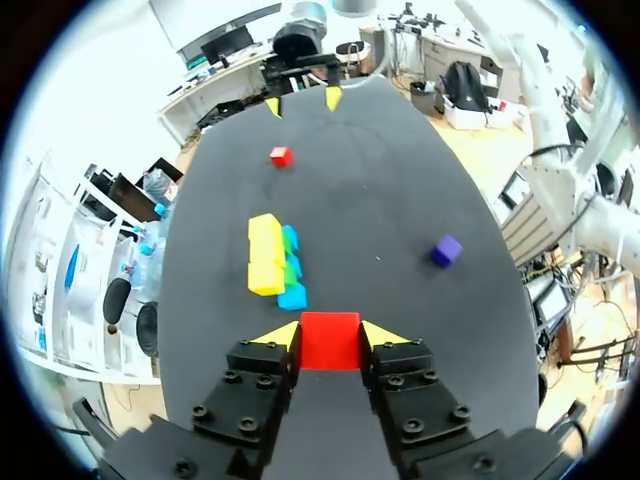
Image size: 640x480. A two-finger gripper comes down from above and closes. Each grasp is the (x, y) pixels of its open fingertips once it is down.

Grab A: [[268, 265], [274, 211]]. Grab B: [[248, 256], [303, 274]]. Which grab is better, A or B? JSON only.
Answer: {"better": "B", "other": "finger_hits_object"}

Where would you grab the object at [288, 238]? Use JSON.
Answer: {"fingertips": [[246, 265], [303, 260]]}

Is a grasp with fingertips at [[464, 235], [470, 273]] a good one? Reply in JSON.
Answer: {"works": false, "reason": "misses"}

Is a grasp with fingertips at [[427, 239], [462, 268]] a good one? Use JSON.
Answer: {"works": true}

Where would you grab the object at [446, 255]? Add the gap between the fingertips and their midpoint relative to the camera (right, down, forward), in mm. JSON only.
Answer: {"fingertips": [[428, 240], [460, 267]], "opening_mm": 63, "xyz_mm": [164, 13, 269]}

